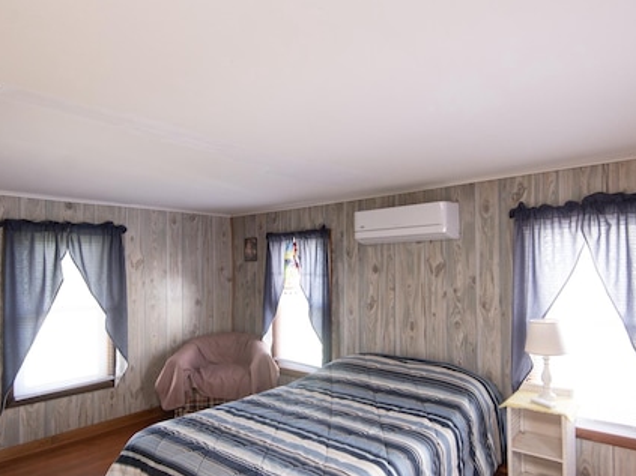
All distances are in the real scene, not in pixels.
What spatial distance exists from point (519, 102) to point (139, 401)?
439 cm

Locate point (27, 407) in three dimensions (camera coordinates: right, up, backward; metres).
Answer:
(-2.56, -1.51, -3.60)

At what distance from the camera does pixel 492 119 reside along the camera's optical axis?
6.53 feet

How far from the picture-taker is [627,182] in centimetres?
263

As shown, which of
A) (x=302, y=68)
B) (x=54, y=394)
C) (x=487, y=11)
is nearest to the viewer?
(x=487, y=11)

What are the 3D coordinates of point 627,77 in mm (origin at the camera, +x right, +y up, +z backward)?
(1163, 598, -1556)

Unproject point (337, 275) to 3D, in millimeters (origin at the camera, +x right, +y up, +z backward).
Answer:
(202, -392, -4123)

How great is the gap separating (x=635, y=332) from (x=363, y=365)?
1.92m

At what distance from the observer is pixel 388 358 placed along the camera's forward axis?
3453 millimetres

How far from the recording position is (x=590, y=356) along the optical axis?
271 centimetres

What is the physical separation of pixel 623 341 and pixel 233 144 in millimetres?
2769

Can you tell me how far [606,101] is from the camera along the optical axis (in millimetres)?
1781

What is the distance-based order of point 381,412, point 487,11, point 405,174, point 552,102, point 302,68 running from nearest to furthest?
point 487,11, point 302,68, point 552,102, point 381,412, point 405,174

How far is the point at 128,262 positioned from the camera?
432cm

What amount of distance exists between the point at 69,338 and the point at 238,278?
1.90 metres

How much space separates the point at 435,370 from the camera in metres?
3.07

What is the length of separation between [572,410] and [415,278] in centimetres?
151

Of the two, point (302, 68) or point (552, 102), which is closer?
point (302, 68)

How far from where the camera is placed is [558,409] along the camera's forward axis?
2.45 metres

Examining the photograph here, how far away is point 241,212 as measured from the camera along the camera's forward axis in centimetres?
501

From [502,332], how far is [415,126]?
1.84 meters

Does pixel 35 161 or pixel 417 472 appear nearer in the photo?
pixel 417 472

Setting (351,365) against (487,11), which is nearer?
(487,11)
